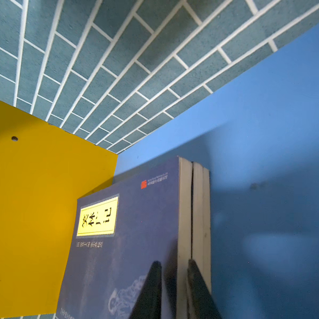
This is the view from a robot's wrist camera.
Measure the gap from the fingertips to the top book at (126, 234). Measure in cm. 5.9 centimeters
